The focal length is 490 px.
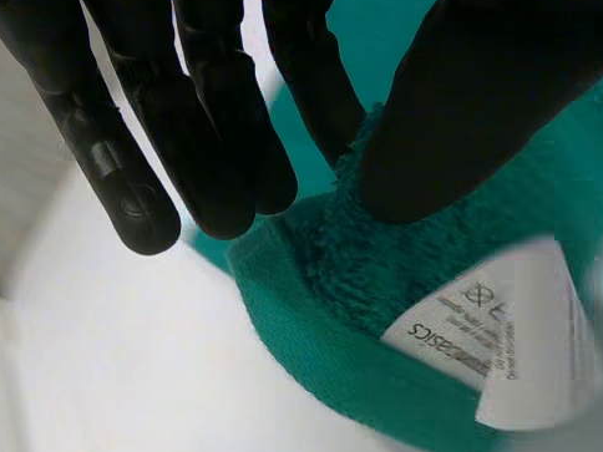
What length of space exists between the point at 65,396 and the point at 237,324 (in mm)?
216

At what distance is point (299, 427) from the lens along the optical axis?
232 millimetres

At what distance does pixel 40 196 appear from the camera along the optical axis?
26.82 inches

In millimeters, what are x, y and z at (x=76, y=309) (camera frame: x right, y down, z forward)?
(-223, 83, 471)

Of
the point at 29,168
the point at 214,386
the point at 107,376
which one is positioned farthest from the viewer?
the point at 29,168

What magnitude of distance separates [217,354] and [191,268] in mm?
84

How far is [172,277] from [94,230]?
0.685 feet

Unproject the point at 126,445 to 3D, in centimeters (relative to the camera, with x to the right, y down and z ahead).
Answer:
(-11.8, 14.8, 31.8)

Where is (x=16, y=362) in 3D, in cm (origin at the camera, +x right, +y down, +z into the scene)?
(-31.4, 15.1, 51.5)

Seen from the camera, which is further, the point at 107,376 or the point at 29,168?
the point at 29,168

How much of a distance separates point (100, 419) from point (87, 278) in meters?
0.173

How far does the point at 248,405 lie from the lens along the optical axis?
26.0 cm

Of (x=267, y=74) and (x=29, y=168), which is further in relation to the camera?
(x=29, y=168)

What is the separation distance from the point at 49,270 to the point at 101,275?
16.5 centimetres

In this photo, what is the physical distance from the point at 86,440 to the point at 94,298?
0.465 ft

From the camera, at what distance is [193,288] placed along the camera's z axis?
1.129ft

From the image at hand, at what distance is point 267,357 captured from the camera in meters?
0.267

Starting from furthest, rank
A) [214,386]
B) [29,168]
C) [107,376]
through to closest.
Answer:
[29,168] → [107,376] → [214,386]

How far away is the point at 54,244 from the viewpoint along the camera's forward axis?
61.1 cm

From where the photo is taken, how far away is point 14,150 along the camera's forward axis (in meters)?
0.644

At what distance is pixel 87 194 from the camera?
59.9 cm

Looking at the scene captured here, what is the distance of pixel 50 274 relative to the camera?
57.0 cm
